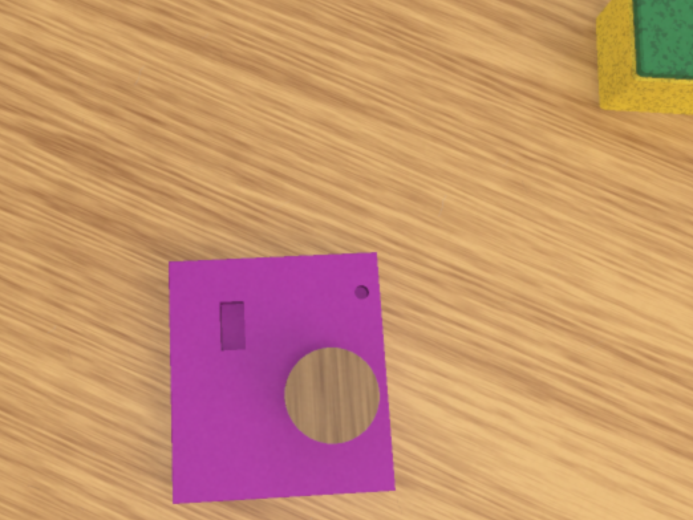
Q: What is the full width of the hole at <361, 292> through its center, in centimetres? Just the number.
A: 0.7
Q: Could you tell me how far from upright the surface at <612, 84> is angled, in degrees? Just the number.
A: 0
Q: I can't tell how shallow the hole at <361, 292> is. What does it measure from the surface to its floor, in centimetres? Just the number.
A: 0.6
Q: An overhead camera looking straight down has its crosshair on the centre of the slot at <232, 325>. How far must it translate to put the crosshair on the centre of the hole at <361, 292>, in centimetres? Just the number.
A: 6.3
